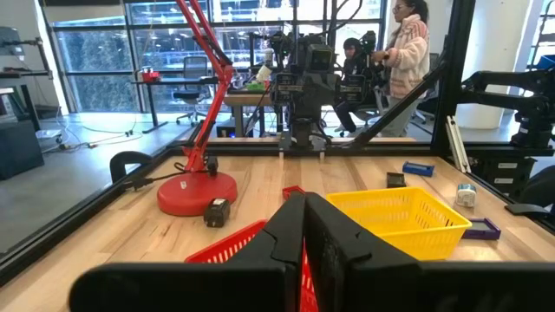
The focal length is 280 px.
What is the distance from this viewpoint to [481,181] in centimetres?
58.6

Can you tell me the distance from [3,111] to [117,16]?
2209 mm

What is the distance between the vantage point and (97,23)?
4.575m

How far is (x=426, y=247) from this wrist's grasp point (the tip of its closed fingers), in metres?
0.302

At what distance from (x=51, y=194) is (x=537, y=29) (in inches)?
231.85

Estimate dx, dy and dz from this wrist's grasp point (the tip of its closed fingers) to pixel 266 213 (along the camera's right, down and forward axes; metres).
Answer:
(-0.032, 0.075, 0.376)

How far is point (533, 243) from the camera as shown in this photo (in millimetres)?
392

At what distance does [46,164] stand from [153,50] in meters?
2.409

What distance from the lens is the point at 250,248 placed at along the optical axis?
2.52 inches

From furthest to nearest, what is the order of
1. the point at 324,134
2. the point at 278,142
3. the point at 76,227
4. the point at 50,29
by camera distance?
the point at 50,29
the point at 278,142
the point at 324,134
the point at 76,227

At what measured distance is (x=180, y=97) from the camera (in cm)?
487.1

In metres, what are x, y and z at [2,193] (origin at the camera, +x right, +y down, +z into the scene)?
(-2.685, 0.336, 2.692)

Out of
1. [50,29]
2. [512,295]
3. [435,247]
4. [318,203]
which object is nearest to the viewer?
[512,295]

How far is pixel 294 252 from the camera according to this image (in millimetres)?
62

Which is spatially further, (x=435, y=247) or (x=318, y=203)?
(x=435, y=247)

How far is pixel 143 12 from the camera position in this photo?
14.855 feet

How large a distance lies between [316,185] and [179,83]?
4.683 meters

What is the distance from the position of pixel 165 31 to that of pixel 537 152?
511.2cm

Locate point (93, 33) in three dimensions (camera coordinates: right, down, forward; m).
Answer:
(-3.097, -2.089, 4.612)

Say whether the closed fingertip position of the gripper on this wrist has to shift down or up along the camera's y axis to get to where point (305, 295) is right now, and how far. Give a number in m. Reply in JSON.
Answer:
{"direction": "down", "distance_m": 0.131}

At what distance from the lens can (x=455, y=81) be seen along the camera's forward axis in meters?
0.674

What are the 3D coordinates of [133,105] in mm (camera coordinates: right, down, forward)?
(-2638, -968, 5026)

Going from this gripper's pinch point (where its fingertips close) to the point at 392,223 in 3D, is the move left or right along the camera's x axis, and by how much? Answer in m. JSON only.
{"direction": "right", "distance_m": 0.167}

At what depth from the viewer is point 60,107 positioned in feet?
15.790

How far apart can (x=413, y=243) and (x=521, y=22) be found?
4.643 m

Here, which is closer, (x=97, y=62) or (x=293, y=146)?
(x=293, y=146)

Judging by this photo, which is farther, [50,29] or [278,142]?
[50,29]
